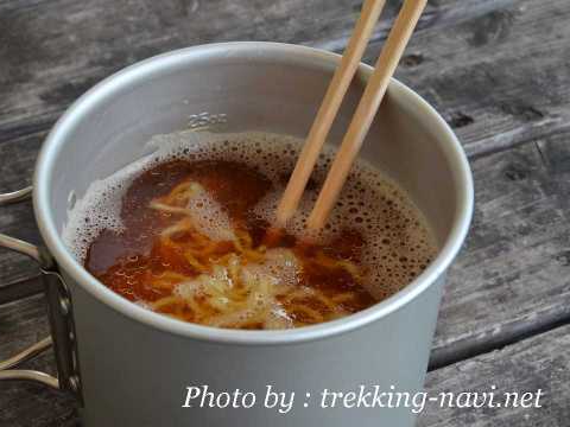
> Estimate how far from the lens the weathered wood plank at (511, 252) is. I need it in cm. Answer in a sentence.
The range from the camera to the weathered wood plank at (511, 252) is 54.5 cm.
